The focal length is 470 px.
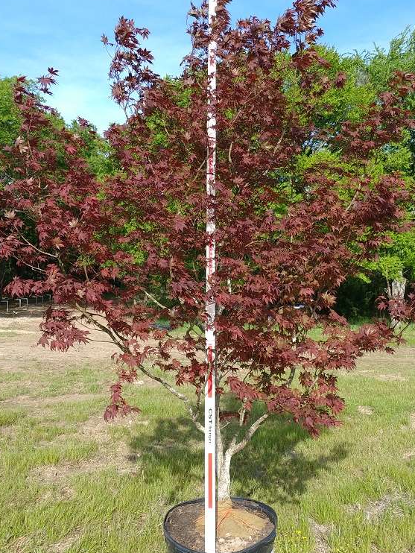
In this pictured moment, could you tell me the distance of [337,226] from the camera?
3614 millimetres

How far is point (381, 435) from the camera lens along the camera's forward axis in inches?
261

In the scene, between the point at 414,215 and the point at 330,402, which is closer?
the point at 330,402

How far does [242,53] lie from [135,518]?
4097 mm

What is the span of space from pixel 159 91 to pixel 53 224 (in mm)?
1346

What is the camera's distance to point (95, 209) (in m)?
3.36

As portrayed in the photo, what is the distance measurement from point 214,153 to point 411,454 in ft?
15.5

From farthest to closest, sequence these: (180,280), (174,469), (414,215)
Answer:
1. (414,215)
2. (174,469)
3. (180,280)

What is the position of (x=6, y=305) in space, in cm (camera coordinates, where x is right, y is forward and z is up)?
(-1255, 3037, -180)

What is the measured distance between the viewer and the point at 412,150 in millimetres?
22776

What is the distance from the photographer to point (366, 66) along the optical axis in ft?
74.9

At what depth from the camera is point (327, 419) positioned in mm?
3687

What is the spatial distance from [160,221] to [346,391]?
716 centimetres

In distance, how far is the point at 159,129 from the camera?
3.89 metres

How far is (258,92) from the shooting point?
334cm

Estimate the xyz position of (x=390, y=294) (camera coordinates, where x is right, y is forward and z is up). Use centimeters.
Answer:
(900, 2292, -88)

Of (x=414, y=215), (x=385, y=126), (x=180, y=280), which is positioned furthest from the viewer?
(x=414, y=215)

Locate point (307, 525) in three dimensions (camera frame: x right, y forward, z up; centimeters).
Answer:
(89, 424, -220)

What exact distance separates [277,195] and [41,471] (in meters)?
4.16

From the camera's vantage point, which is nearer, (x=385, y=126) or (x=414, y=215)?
(x=385, y=126)

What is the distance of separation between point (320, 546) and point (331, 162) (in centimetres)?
338

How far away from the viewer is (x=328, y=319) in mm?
3835

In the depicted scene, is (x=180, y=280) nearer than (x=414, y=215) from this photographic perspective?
Yes
